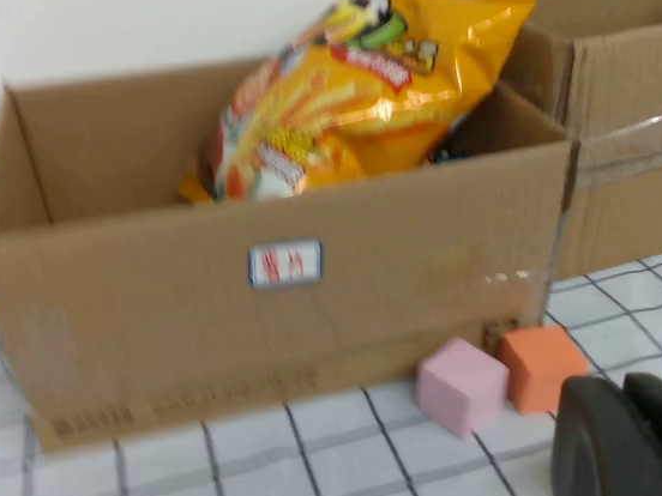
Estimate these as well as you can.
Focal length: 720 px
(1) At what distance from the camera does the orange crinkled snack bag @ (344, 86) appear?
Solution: About 43.4 centimeters from the camera.
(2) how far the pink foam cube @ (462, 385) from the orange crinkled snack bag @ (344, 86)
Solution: About 18.7 centimeters, straight-line.
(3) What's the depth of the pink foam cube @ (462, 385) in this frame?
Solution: Estimated at 39.9 centimeters.
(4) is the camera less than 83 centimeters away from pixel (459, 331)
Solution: Yes
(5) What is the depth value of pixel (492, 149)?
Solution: Maybe 47.5 centimeters.
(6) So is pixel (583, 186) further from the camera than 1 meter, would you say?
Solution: No
